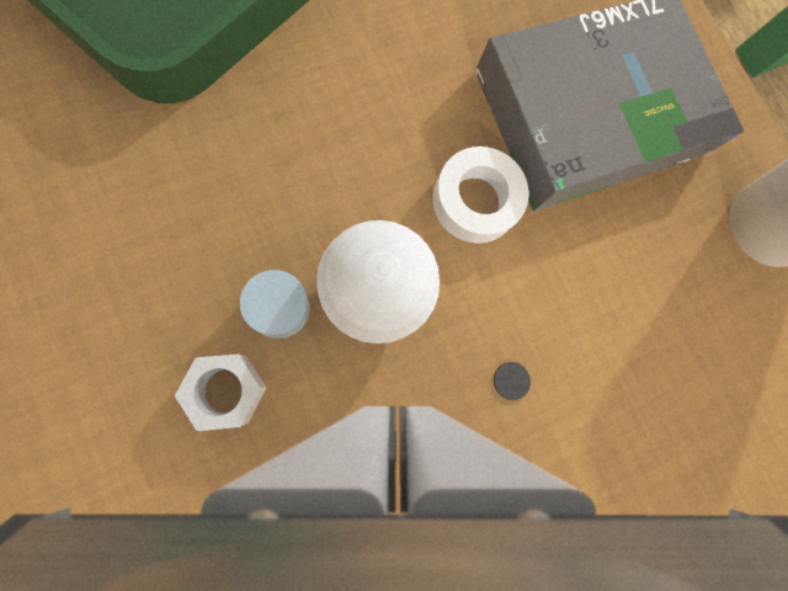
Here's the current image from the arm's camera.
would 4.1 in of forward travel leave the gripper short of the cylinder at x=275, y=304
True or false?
true
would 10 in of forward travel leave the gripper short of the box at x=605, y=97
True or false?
false
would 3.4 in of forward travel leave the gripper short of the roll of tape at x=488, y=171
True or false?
true
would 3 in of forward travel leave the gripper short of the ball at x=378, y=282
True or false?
true
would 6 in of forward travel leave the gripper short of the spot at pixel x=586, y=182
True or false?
true
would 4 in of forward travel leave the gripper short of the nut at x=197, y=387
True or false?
true
